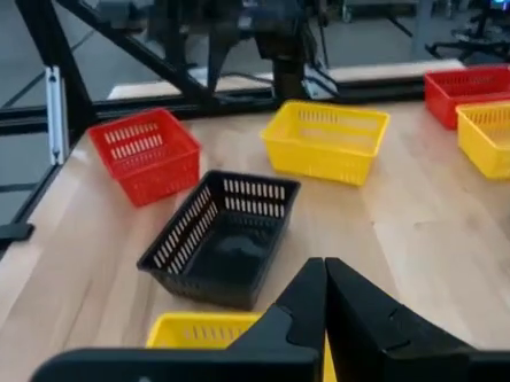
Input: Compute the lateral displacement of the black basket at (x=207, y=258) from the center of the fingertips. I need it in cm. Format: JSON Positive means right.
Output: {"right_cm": -9.5}
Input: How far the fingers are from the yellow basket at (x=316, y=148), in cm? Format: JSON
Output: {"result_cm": 35.4}
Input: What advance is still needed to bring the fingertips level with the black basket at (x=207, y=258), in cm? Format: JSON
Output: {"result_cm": 25.0}
